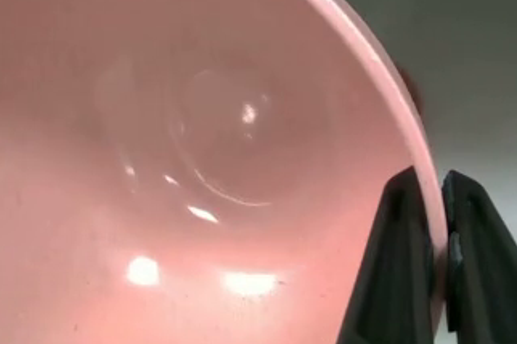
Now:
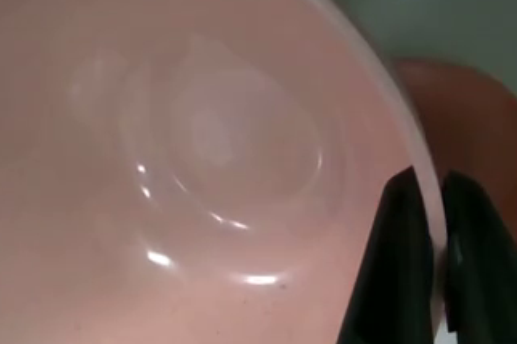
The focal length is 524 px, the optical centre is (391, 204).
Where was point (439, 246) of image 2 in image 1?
on the gripper
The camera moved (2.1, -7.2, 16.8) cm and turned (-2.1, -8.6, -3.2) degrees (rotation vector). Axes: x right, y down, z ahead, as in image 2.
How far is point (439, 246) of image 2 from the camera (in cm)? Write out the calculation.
Match in image 1: it moves with the camera, so can't triangulate
Depth ≈ 10.2 cm
